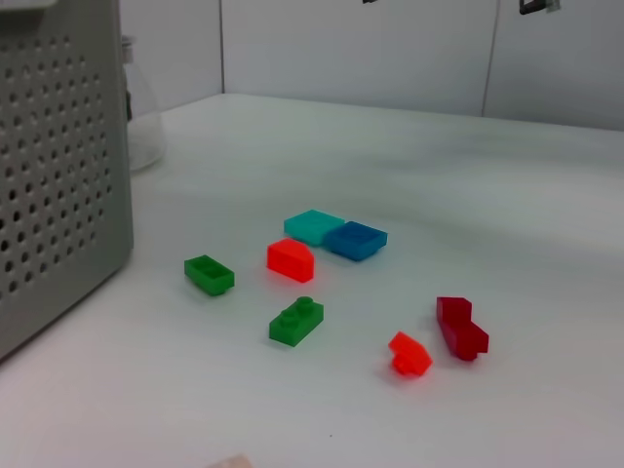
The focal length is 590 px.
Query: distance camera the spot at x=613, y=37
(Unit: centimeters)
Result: Approximately 75.1cm.
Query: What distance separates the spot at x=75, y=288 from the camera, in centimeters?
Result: Approximately 31.6cm.
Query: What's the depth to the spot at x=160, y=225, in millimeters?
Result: Approximately 440mm.
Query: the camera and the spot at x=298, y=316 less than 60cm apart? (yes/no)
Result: Yes.
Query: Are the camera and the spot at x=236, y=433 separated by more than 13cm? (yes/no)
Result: Yes.
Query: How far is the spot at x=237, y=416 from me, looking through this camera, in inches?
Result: Approximately 9.9in.
